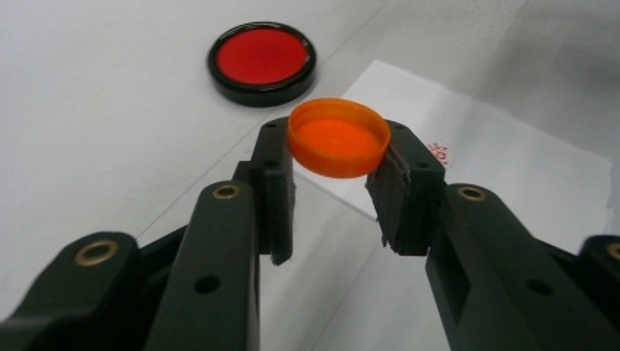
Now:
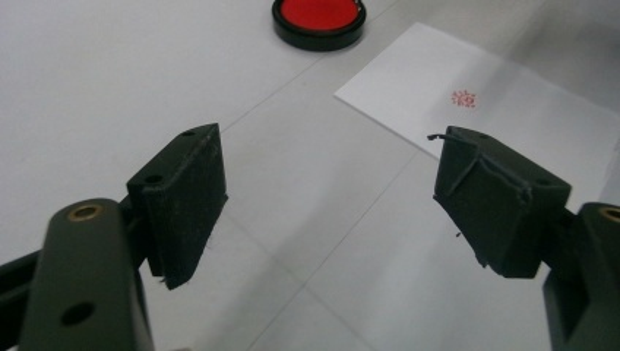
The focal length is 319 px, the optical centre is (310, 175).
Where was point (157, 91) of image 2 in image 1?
[68, 177]
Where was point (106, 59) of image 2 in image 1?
[4, 137]
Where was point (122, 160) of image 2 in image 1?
[15, 281]
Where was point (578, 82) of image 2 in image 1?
[556, 121]
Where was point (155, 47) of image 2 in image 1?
[69, 116]
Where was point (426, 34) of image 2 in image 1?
[386, 74]
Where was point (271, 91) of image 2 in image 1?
[208, 164]
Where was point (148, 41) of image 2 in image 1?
[60, 109]
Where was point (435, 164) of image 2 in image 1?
hidden
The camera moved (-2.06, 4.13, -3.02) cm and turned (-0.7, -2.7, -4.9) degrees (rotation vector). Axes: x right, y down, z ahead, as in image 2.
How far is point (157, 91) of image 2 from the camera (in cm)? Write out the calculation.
Match in image 1: (68, 177)
Lens distortion: small
Without the rotation = (68, 177) rotated by (0.7, 2.7, 4.9) degrees = (92, 154)
Shift in x = 92 - 157 = -65 px
Pixels from centre = 92 - 310 = -218 px
Depth = (focal length × move right - pixels from centre × move ahead) / shift = (319 × (-2.06) - (-218) × (-3.02)) / (-65) = (-657.14 - 658.36) / (-65) = -1315.5 / (-65) = 20.2 cm
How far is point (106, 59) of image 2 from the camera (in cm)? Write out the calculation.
Match in image 1: (4, 137)
Lens distortion: small
Without the rotation = (4, 137) rotated by (0.7, 2.7, 4.9) degrees = (35, 110)
Shift in x = 35 - 106 = -71 px
Pixels from centre = 35 - 310 = -275 px
Depth = (focal length × move right - pixels from centre × move ahead) / shift = (319 × (-2.06) - (-275) × (-3.02)) / (-71) = (-657.14 - 830.5) / (-71) = -1487.64 / (-71) = 21.0 cm
